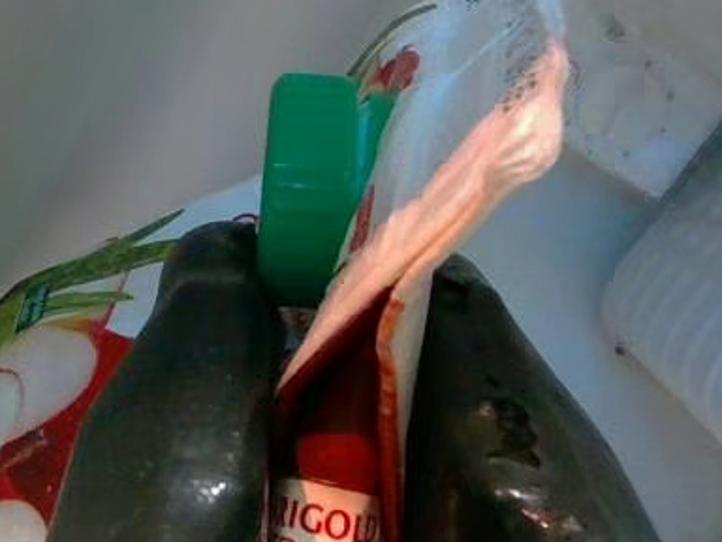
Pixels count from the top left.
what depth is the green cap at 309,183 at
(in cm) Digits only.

7.8

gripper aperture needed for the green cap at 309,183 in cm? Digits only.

1.0

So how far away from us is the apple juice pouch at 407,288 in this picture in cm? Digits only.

6.3

